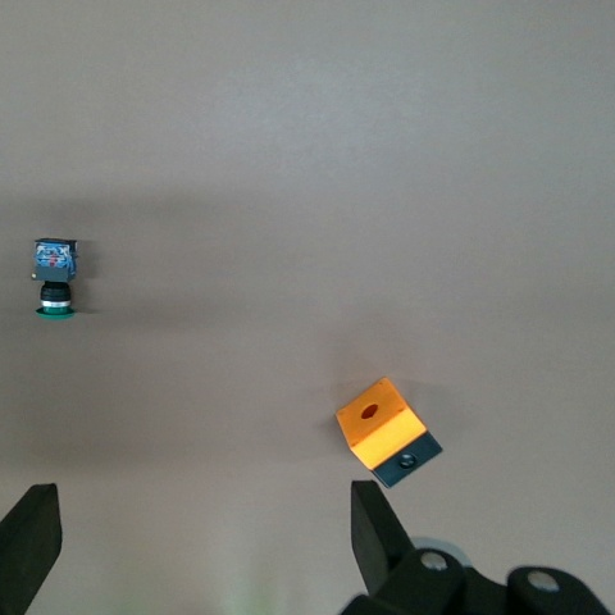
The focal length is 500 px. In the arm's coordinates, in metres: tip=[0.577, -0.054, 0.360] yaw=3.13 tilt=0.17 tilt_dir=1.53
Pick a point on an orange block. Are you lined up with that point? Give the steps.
Orange block: pixel (386, 429)
Spot straight below the gripper: (225, 269)
Gap right in the image: about 0.157 m
Gap up in the image: about -0.149 m
Image right, in the arm's axes = (cos(yaw), sin(yaw)) = (cos(3.13), sin(3.13)) = (-1.000, 0.012)
Image up, in the arm's axes = (-sin(yaw), cos(yaw)) = (-0.012, -1.000)
Move = gap right * image right + gap up * image up = 0.157 * (-1.000, 0.012) + (-0.149) * (-0.012, -1.000) = (-0.155, 0.151) m
Target = tip + move = (0.577, -0.054) + (-0.155, 0.151) = (0.422, 0.097) m
Distance to move = sqrt((-0.155)^2 + 0.151^2) = 0.216 m
Lined up (within 0.02 m)? 0.216 >= 0.02, so no
